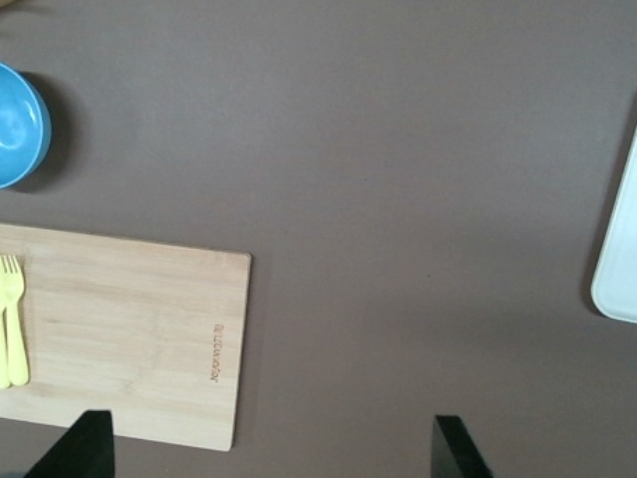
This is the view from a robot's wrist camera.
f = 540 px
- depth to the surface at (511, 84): 58 cm
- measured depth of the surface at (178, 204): 61 cm
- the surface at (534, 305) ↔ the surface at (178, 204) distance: 42 cm
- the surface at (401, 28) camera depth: 58 cm
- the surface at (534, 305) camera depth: 62 cm
